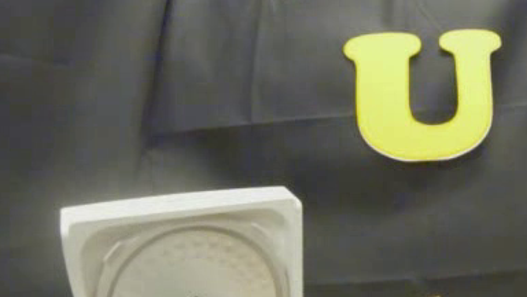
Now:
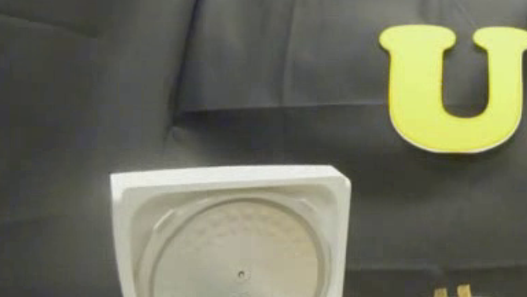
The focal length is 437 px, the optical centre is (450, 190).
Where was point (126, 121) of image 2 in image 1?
[98, 148]
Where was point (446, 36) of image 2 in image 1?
[412, 42]
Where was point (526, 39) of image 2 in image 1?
[493, 40]
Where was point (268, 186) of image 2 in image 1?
[216, 213]
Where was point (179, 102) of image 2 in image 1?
[150, 125]
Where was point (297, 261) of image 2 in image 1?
[253, 284]
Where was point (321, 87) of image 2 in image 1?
[290, 101]
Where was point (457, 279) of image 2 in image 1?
[433, 290]
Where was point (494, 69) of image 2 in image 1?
[462, 73]
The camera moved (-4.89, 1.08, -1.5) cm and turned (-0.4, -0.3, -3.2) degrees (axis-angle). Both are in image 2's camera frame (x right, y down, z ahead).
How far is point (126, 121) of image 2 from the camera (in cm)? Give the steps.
In image 1: (98, 148)
Lens distortion: too large to triangulate
Depth by eye ~ 74.0 cm
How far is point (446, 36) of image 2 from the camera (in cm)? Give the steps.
In image 1: (412, 42)
Lens distortion: too large to triangulate
Depth by eye ~ 89.0 cm
